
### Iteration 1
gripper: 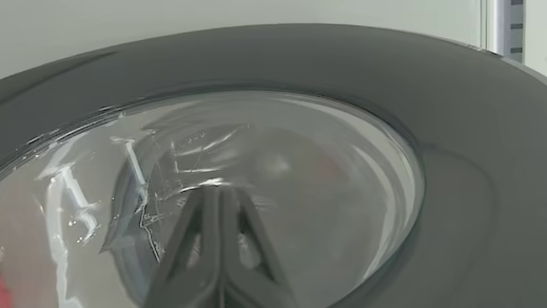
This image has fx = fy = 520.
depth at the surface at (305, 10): 45.0 centimeters
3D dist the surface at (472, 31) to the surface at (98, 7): 33.3 centimeters

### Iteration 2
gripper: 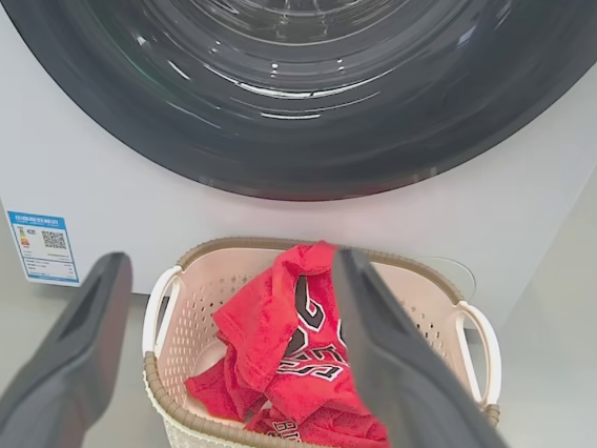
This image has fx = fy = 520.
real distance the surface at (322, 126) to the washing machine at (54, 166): 25.5 centimeters
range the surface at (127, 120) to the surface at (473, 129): 27.7 centimeters
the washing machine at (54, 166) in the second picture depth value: 46.4 centimeters
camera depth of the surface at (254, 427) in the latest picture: 42.8 centimeters
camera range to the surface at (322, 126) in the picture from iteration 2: 42.6 centimeters
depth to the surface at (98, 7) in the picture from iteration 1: 47.3 centimeters
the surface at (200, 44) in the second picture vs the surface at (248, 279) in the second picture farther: The surface at (248, 279) in the second picture
